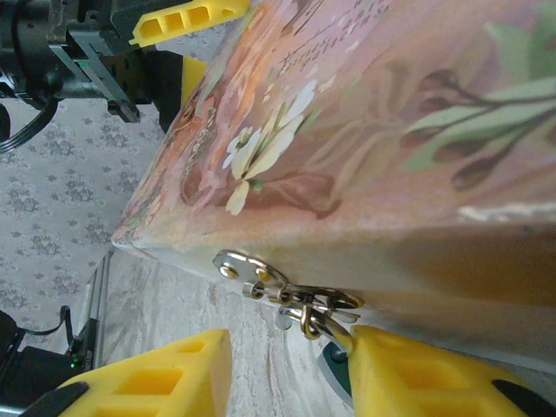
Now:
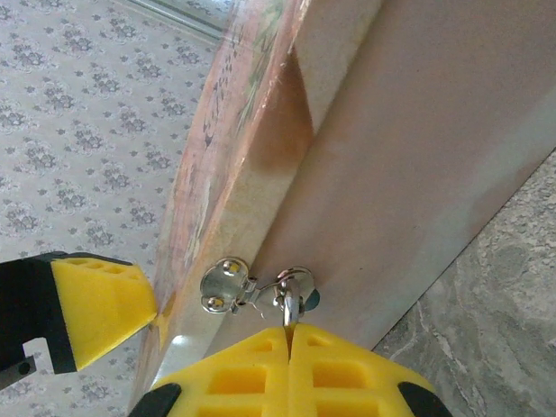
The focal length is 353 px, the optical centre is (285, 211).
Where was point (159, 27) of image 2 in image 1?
out of view
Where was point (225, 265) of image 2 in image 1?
moved
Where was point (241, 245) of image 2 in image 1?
moved
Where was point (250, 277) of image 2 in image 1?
moved
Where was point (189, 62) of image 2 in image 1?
out of view
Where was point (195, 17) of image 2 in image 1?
out of view
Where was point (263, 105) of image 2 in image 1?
moved
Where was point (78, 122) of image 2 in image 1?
out of view
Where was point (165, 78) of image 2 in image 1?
out of view
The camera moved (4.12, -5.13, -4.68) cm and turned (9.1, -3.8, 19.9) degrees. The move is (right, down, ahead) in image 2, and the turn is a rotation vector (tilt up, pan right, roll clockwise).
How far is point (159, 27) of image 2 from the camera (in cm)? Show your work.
Match in image 1: out of view, so can't triangulate
Estimated depth: about 71.3 cm
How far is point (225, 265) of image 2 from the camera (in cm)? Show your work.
Match in image 1: it moved, so can't triangulate
Estimated depth: about 9.9 cm
